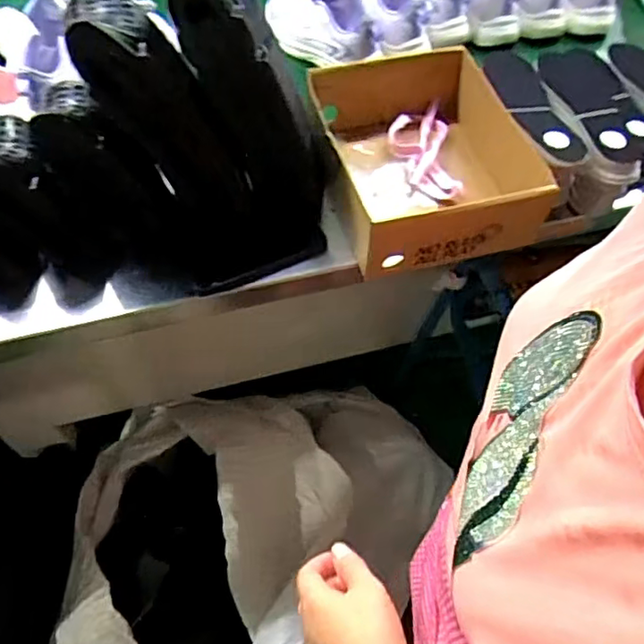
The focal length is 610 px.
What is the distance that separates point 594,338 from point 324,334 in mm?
906

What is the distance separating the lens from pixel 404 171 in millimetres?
797

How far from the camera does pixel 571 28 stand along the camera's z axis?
1.012 metres

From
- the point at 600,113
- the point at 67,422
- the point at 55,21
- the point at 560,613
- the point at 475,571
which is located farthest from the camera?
the point at 67,422

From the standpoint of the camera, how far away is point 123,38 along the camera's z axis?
1.820ft

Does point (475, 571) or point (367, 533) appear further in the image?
point (367, 533)

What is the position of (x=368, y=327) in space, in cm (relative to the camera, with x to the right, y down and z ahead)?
(8.9, 1.1, 115.6)

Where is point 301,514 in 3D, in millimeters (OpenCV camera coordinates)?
(-38, 365, 1156)

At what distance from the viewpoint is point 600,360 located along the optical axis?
25.0cm

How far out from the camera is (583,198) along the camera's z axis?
0.723 metres

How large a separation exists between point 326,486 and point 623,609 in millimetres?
1004

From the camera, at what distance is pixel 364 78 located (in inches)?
31.31

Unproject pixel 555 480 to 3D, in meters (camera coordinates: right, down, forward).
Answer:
(0.093, 0.063, 0.244)

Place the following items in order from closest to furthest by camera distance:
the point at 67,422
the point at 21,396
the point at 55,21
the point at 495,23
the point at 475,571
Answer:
the point at 475,571, the point at 55,21, the point at 495,23, the point at 21,396, the point at 67,422

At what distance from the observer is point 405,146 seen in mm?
815

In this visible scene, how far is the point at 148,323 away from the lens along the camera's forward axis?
704 millimetres

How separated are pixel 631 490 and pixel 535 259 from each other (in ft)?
2.480

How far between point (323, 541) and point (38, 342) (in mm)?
677

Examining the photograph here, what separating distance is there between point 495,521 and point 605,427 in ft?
0.245

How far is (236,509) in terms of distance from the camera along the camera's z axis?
1.107 meters

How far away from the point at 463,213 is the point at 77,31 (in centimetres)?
40.3

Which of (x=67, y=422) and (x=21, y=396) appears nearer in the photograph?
(x=21, y=396)

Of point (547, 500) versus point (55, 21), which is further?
point (55, 21)
